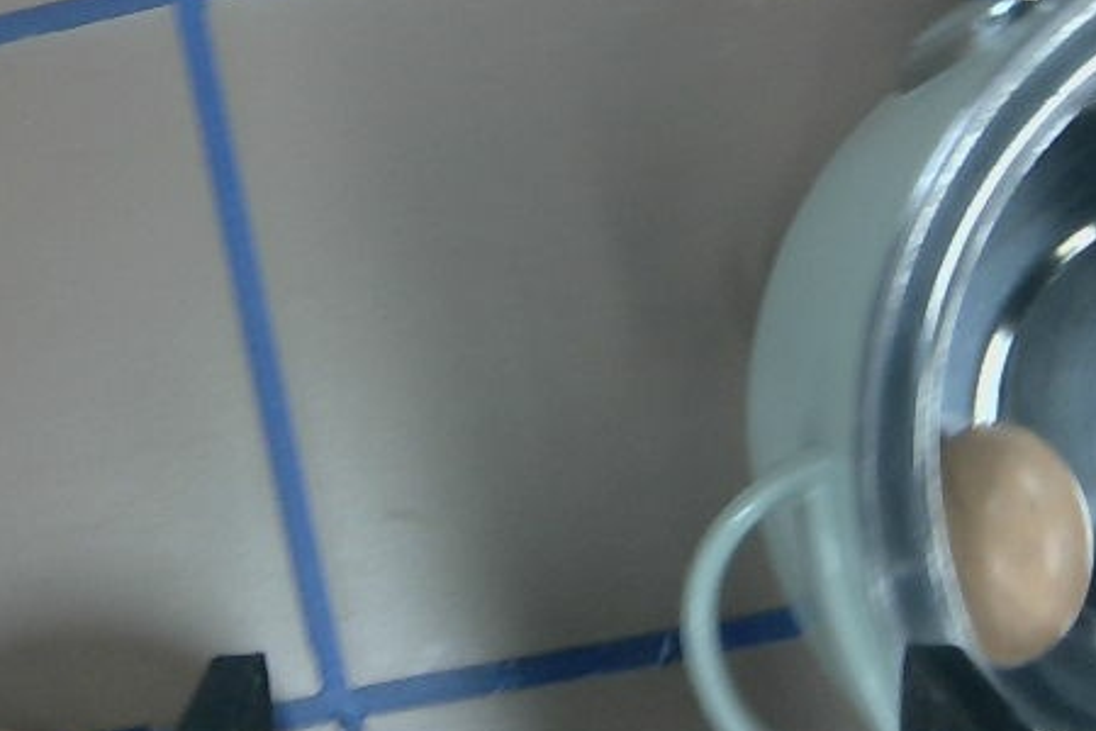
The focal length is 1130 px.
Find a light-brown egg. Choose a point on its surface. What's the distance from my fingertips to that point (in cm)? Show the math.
Where the fingertips would meet: at (578, 688), depth ~ 16.0 cm
Light-brown egg: at (1016, 517), depth ~ 26.9 cm
Ahead = object depth - fingertip depth = 26.9 - 16.0 = 10.9 cm
Right of the fingertips ~ 11.3 cm
Down from the fingertips ~ -0.1 cm
Distance = sqrt(ahead**2 + right**2 + down**2) = sqrt(10.9**2 + 11.3**2 + (-0.1)**2) = 15.7 cm
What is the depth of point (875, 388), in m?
0.220
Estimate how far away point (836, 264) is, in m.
0.255
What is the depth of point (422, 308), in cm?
36.0
